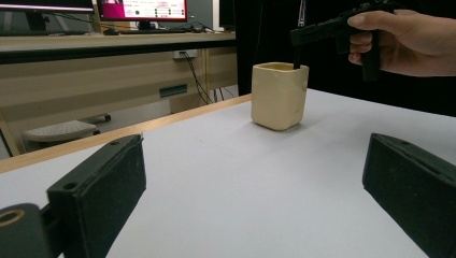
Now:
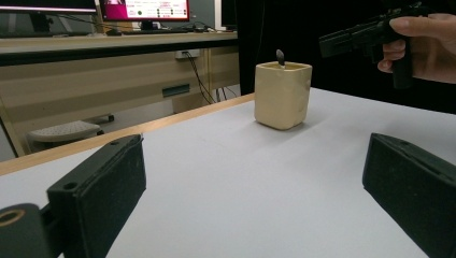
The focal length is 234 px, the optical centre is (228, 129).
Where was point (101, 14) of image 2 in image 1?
[98, 13]
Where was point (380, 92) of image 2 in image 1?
[376, 94]
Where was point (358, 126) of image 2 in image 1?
[355, 127]
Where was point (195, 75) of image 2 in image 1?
[192, 76]
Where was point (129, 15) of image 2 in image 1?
[127, 15]
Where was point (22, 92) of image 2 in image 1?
[17, 92]
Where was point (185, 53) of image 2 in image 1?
[183, 53]
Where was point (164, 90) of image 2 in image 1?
[161, 90]
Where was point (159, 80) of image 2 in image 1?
[156, 80]
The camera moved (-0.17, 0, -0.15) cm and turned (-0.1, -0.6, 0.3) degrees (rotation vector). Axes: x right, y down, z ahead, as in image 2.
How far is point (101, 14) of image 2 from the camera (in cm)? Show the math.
In image 1: (98, 13)
Lens distortion: small
Corrected for the turn = (98, 13) rotated by (0.1, 0.6, -0.3) degrees = (100, 14)
Parallax in x = 100 − 101 = -1 px, too small to triangulate
Depth by eye ≈ 153.1 cm
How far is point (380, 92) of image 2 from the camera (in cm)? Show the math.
In image 1: (376, 94)
Lens distortion: small
Corrected for the turn = (376, 94) rotated by (0.1, 0.6, -0.3) degrees = (379, 93)
Parallax in x = 379 − 380 = -1 px, too small to triangulate
Depth by eye ≈ 101.9 cm
